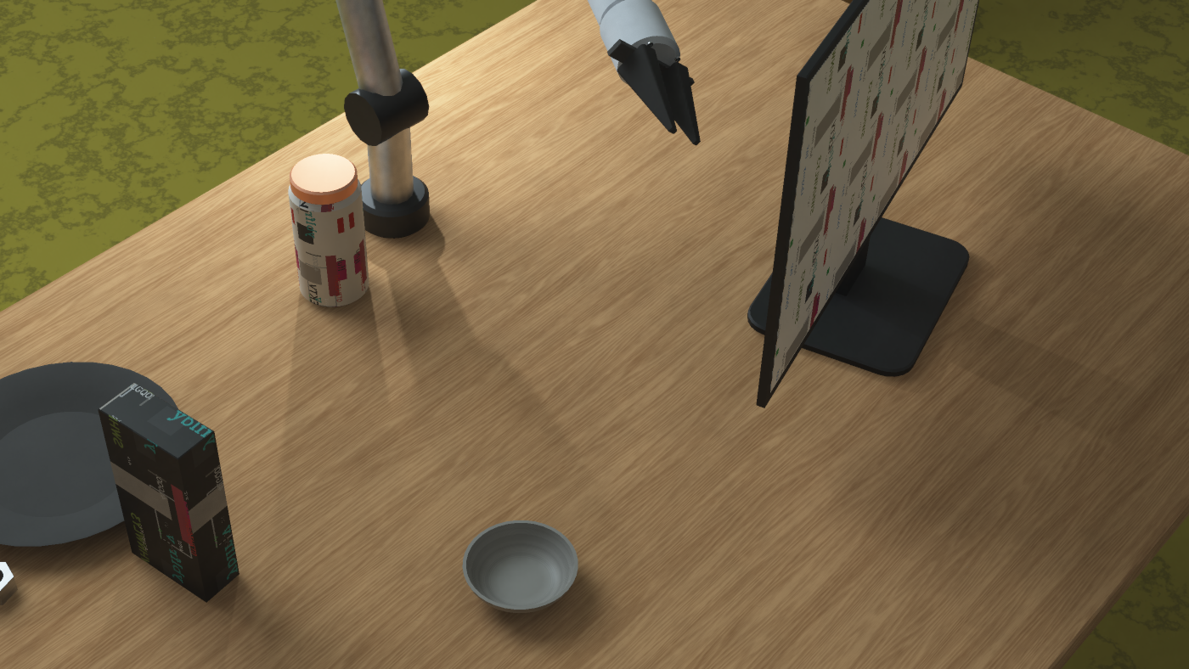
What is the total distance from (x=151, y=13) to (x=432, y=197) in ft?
5.705

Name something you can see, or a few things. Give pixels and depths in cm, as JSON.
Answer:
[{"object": "bowl", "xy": [520, 565], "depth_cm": 147.4}, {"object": "plate", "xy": [59, 452], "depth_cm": 155.7}]

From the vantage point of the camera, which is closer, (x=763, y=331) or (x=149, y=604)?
(x=149, y=604)

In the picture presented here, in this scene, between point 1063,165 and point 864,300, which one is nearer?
point 864,300

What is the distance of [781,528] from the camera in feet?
4.977

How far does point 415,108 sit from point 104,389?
0.402 metres

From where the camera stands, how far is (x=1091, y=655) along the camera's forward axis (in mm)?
2294

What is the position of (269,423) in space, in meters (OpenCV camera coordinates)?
(-0.297, 0.081, 1.595)

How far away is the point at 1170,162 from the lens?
192.3cm

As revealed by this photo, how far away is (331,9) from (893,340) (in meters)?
1.995

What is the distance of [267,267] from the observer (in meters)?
1.755

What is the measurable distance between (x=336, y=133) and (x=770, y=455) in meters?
0.651

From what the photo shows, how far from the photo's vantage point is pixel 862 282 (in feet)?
5.728

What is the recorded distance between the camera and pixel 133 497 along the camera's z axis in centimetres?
141.2

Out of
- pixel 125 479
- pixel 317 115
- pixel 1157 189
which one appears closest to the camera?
pixel 125 479

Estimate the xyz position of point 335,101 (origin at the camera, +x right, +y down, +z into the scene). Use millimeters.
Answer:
(-471, -423, 3171)

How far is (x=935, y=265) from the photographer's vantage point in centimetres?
176.8

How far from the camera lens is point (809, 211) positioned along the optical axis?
1425 millimetres
